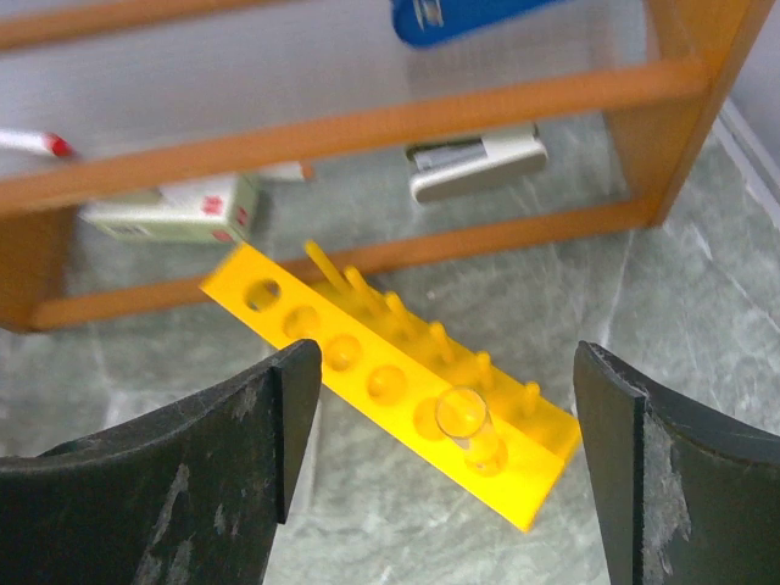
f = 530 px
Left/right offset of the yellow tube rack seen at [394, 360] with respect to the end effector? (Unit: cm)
3.4 left
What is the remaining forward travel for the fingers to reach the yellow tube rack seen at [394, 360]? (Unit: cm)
7.4
